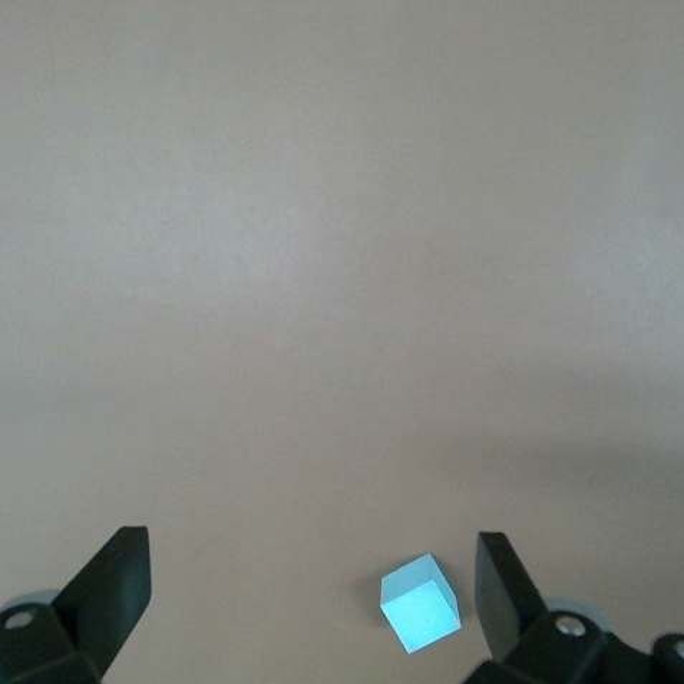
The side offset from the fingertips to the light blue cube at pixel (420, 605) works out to 0.082 m to the right.
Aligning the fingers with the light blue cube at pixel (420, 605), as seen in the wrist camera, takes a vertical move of 0.227 m down.
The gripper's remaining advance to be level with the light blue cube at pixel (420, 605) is 0.371 m.
